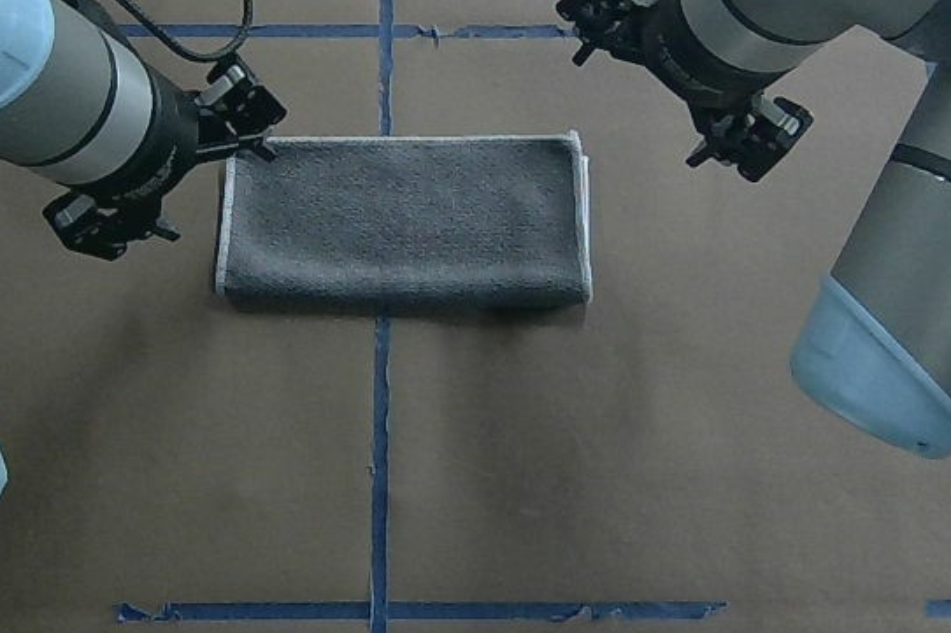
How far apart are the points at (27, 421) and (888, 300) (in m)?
0.548
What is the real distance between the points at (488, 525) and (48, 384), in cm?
30.1
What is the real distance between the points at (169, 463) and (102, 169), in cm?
27.3
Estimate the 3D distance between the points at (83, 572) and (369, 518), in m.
0.180
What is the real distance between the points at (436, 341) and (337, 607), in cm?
17.9
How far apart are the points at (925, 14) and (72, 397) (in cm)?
57.0
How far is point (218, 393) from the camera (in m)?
0.801
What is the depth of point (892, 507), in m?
0.785
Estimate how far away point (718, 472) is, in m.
0.789
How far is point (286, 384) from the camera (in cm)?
80.6
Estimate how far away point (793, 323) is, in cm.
82.3
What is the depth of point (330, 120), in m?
0.872
